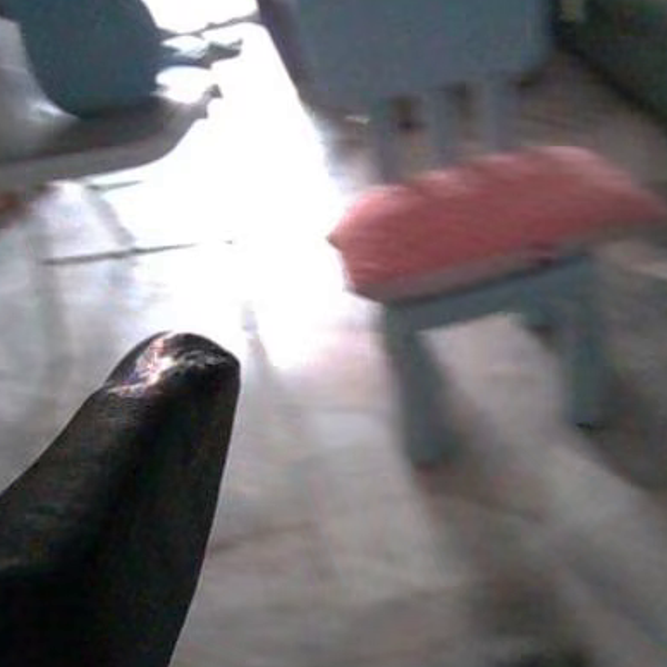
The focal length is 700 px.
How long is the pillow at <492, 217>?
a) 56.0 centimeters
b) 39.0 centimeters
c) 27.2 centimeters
b)
